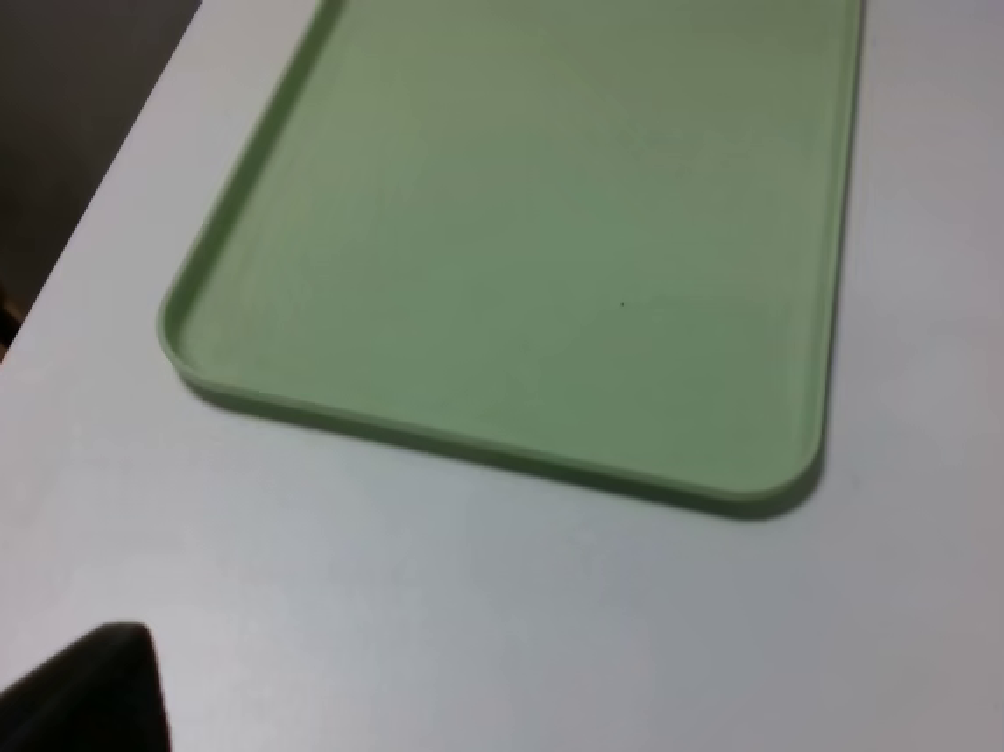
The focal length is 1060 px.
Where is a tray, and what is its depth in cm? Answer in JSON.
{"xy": [540, 227], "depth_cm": 41.9}
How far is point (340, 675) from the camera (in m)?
0.325
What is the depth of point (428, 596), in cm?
33.9
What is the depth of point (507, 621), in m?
0.335
